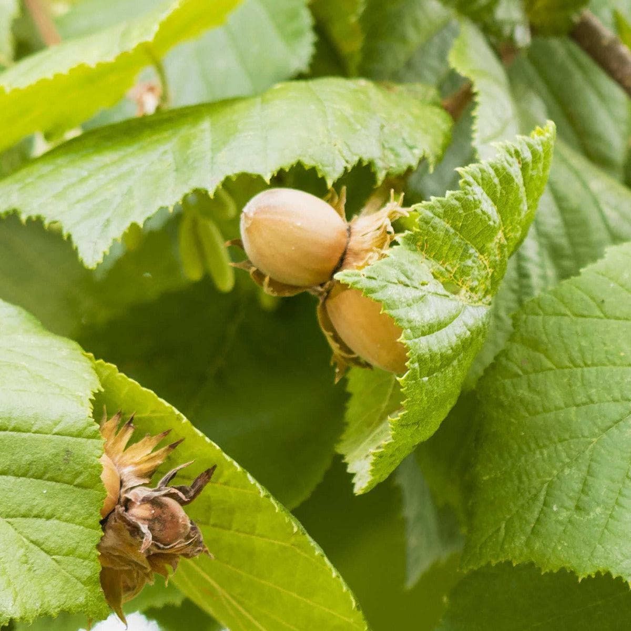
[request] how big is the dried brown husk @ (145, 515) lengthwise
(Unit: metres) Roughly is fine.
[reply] 0.03 metres
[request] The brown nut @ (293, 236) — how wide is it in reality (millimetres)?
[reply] 16 millimetres
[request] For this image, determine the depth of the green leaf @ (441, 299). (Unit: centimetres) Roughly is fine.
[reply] 20 centimetres
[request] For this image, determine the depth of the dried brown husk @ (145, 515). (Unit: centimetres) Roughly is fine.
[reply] 20 centimetres
